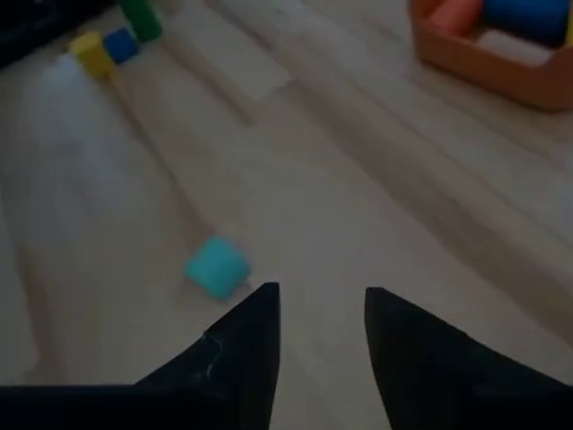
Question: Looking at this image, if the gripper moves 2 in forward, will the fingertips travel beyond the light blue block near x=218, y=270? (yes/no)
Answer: no

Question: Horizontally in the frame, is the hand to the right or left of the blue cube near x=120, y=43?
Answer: right

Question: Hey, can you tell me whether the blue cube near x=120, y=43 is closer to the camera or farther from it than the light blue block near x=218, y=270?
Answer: farther

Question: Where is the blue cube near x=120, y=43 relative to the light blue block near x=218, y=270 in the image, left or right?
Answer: left

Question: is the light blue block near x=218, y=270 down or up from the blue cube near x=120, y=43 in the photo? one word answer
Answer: down

